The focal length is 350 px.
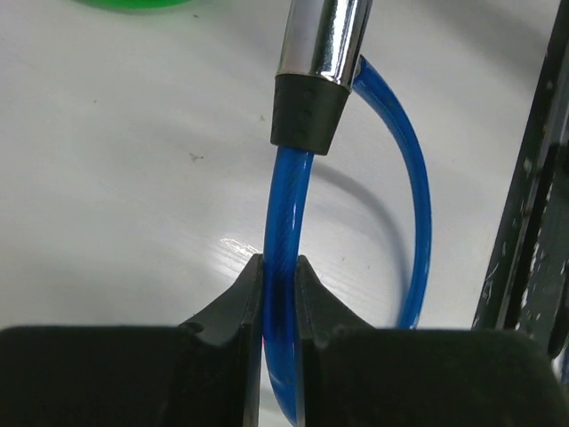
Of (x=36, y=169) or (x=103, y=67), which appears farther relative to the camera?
(x=103, y=67)

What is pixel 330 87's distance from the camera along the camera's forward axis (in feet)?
0.334

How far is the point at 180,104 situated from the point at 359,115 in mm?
145

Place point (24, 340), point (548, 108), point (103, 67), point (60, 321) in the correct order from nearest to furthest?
point (24, 340)
point (60, 321)
point (103, 67)
point (548, 108)

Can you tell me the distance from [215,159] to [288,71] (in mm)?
157

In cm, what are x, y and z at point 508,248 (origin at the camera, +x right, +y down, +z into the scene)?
(22.0, 3.0, 33.9)

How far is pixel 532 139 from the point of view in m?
0.375

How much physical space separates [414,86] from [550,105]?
0.651 feet

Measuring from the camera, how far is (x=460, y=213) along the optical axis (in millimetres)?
308

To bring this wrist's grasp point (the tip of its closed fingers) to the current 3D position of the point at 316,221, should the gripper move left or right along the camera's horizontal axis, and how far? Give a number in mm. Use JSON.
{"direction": "right", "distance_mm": 27}

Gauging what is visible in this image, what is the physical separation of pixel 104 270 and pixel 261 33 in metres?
0.215

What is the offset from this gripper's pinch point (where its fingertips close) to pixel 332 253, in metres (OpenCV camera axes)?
(0.039, 0.009, 0.117)

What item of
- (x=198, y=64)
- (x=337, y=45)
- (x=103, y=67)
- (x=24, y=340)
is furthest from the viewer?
(x=198, y=64)

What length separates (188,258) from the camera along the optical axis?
23.5 cm

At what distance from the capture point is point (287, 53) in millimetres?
103

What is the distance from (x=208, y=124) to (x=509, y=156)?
291 millimetres

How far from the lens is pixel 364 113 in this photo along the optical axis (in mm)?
294

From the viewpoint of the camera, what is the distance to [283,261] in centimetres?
11.8

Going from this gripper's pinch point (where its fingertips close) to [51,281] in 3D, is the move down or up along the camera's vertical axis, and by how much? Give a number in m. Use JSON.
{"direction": "down", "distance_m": 0.020}

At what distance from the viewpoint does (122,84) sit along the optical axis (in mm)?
239

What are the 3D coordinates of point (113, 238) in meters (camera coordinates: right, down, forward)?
(-0.113, 0.013, 0.223)

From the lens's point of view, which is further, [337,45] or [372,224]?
[372,224]

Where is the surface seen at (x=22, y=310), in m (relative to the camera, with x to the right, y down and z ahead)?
(-0.157, 0.055, 0.203)

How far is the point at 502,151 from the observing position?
336 millimetres

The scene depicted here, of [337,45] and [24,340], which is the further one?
[337,45]

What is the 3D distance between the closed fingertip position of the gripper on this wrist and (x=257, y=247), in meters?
0.102

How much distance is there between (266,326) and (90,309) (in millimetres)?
145
